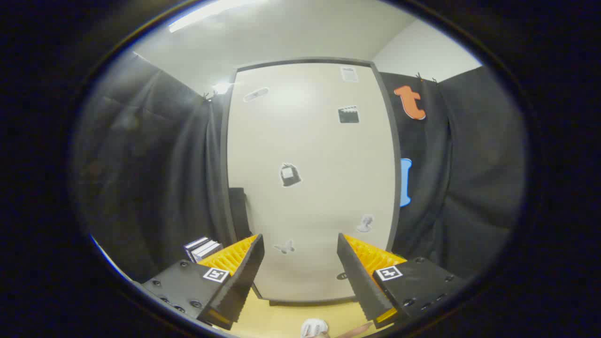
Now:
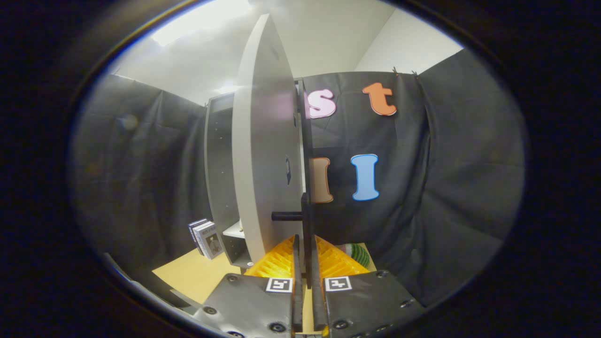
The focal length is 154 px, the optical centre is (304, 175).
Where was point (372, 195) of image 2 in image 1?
[405, 202]
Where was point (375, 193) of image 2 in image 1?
[408, 199]
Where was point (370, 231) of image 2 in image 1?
[398, 238]
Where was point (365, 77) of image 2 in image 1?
[394, 79]
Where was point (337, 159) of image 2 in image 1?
hidden
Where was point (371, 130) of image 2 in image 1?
[404, 134]
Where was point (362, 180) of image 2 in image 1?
hidden
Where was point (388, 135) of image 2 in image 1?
[419, 140]
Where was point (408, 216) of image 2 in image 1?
[432, 219]
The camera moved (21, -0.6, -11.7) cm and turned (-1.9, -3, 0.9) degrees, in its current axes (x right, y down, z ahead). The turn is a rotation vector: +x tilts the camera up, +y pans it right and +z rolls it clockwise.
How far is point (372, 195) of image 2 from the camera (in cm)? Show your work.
Match in image 1: (405, 202)
Lens distortion: too large to triangulate
Depth ≈ 82.9 cm
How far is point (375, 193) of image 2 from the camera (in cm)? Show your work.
Match in image 1: (408, 199)
Lens distortion: too large to triangulate
Depth ≈ 81.9 cm
